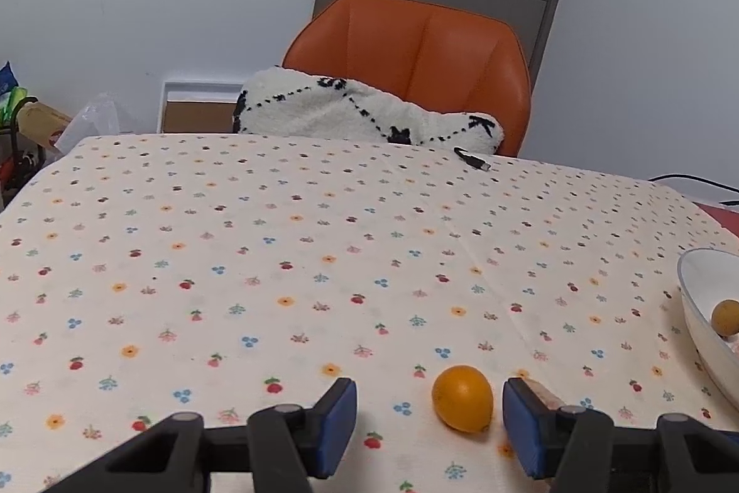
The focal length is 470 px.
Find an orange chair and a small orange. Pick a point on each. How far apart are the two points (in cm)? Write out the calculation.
Orange chair: at (417, 59), depth ≈ 86.7 cm
Small orange: at (463, 398), depth ≈ 17.3 cm
Offset across the image ≈ 48.3 cm
Depth offset = 86.7 - 17.3 = 69.4 cm
Straight-line distance = √(offset across the image² + depth offset²) = √(48.3² + 69.4²) = 84.6 cm
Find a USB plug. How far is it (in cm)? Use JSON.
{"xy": [474, 161], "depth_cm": 46.1}
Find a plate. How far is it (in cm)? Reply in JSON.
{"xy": [707, 285], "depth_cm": 30.0}
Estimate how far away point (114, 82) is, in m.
1.242
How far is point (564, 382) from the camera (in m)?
0.219
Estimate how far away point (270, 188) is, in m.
0.323
